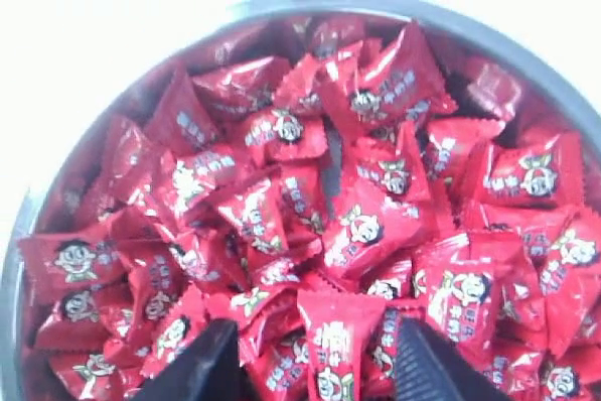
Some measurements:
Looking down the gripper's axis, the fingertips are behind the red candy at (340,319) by 4.5 cm.
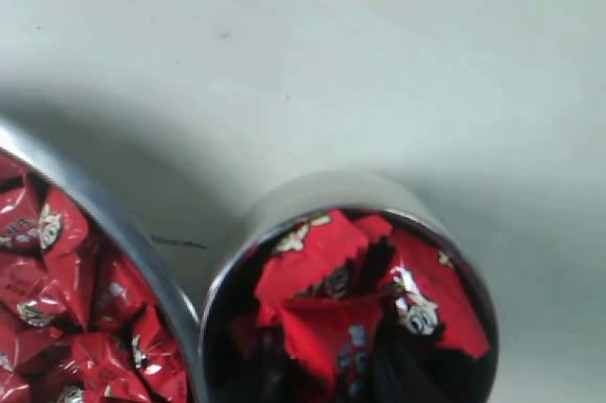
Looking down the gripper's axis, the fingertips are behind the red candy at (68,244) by 4.0 cm.
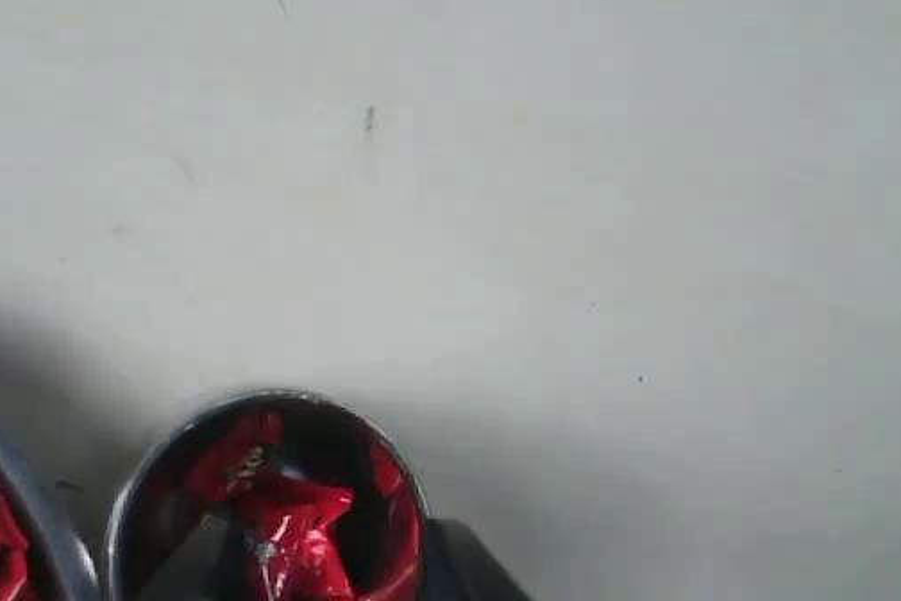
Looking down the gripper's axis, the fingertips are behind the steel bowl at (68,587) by 7.5 cm.
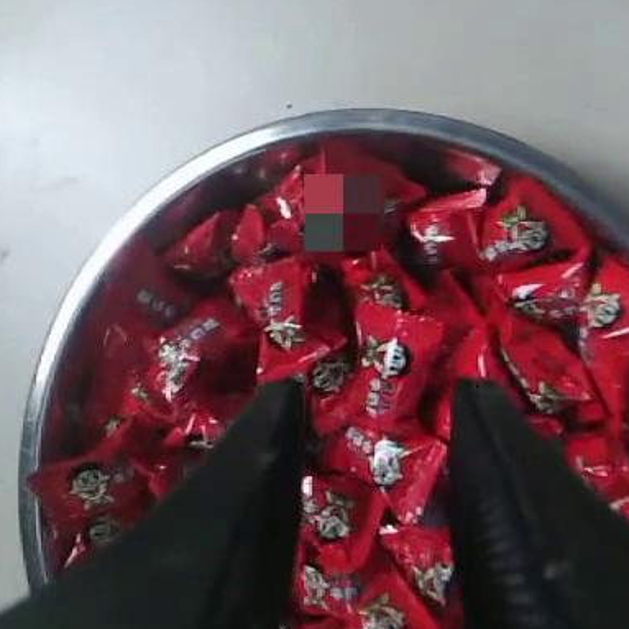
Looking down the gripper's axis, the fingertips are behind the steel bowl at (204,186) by 16.1 cm.
